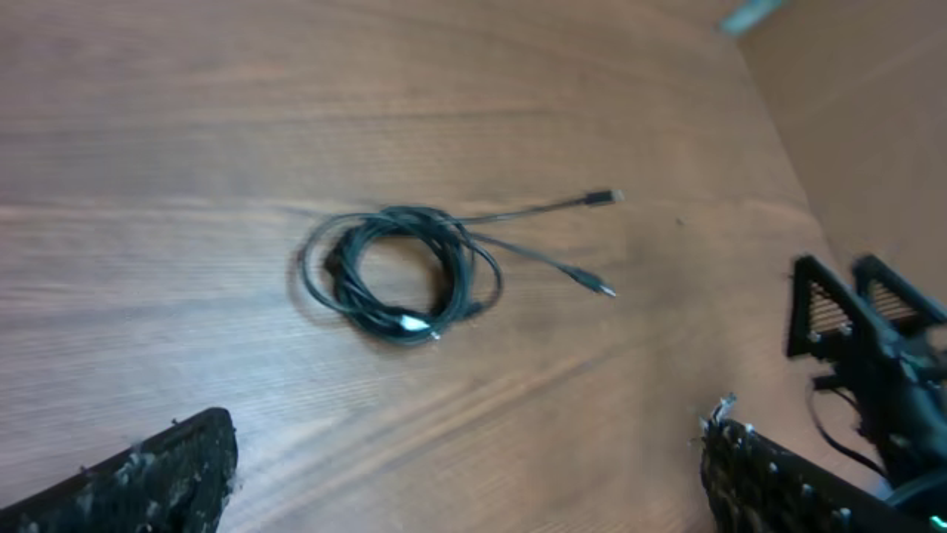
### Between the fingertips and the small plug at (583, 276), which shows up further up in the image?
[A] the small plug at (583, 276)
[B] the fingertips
A

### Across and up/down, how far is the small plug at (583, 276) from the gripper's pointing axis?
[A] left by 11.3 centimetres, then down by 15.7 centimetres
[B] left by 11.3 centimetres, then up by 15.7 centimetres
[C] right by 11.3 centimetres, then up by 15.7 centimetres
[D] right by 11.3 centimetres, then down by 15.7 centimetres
D

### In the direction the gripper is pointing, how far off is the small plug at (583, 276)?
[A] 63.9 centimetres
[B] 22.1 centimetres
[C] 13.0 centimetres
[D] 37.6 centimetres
D

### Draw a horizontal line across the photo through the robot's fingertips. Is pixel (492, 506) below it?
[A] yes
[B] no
A

